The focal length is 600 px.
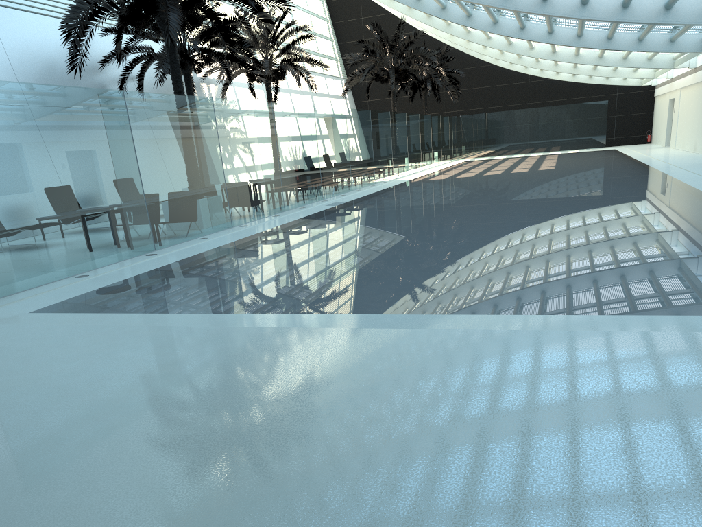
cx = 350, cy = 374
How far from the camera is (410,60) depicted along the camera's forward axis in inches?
1150

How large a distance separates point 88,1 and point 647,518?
13656 mm

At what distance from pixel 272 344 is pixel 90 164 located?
628cm

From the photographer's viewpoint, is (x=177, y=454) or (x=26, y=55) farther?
(x=26, y=55)

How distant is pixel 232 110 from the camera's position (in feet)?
43.1

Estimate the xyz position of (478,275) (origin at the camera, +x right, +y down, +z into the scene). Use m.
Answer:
(1.47, -1.14, 6.86)

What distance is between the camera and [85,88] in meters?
9.10

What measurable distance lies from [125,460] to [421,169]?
29897 millimetres

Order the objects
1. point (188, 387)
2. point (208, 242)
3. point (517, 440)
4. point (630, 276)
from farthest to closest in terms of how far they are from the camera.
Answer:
point (208, 242)
point (630, 276)
point (188, 387)
point (517, 440)

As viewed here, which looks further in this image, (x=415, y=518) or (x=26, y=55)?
(x=26, y=55)

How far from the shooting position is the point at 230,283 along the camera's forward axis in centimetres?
771

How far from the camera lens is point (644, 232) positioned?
8.53 m

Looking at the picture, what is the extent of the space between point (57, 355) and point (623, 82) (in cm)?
3944

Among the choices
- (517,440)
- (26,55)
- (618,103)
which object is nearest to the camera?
(517,440)

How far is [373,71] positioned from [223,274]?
950 inches

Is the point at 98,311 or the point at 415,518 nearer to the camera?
the point at 415,518

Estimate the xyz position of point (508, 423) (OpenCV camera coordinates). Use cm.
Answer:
(85, 26, 322)

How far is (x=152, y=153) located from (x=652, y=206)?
29.8ft

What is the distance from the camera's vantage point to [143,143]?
10408 mm

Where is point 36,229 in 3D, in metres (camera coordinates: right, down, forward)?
(-4.39, -2.03, 8.36)

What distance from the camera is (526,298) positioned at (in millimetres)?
5758

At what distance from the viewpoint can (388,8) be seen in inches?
1278

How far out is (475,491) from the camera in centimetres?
264
